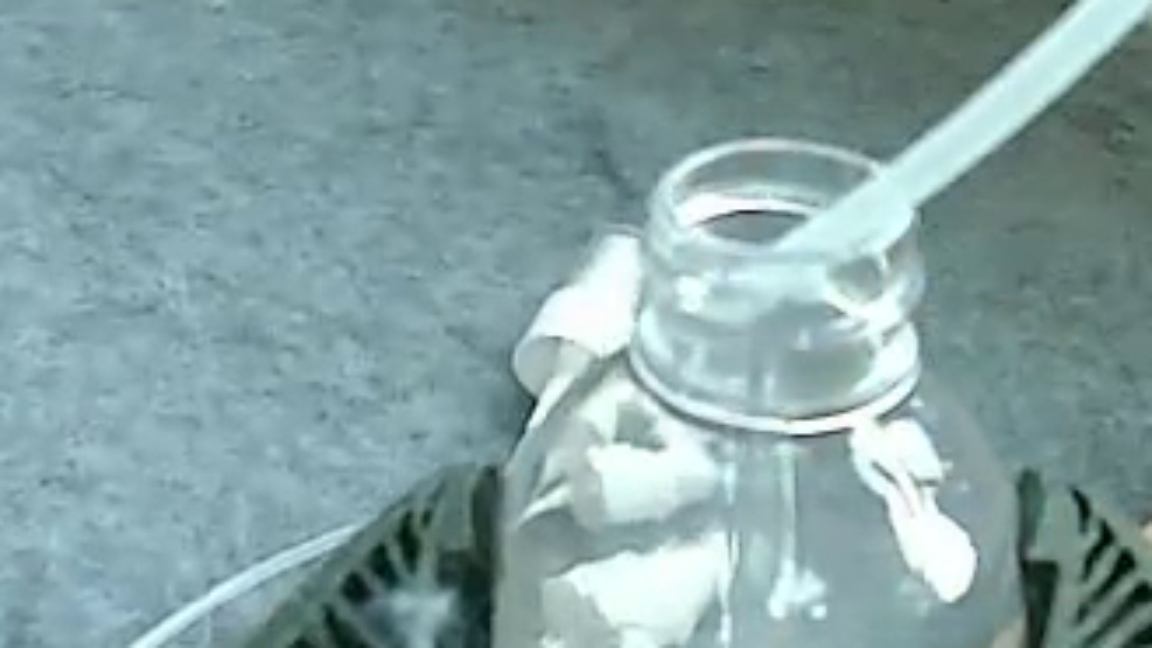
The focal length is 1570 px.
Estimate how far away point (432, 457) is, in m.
0.319
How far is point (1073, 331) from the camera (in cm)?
38.3
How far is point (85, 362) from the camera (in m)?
0.327
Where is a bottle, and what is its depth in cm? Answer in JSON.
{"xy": [758, 569], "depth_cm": 10.8}
